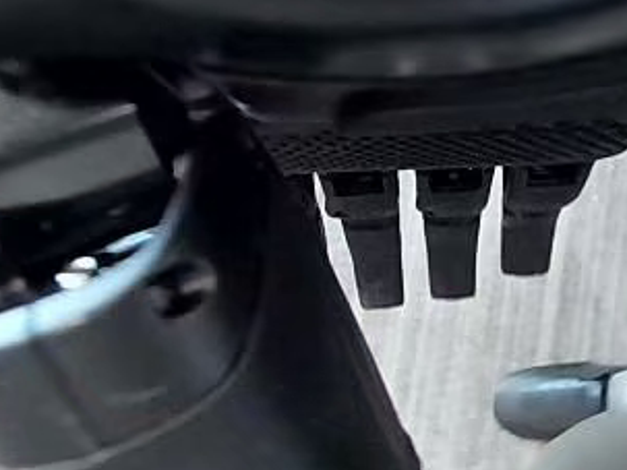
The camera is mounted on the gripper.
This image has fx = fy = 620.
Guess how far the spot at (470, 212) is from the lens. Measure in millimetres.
141 mm
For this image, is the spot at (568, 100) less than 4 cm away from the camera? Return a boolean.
false
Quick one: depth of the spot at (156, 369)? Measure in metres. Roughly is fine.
0.06 m
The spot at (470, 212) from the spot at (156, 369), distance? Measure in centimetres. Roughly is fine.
10 cm
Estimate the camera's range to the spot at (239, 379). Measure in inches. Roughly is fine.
2 in
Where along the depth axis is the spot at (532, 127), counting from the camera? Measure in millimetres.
78 mm
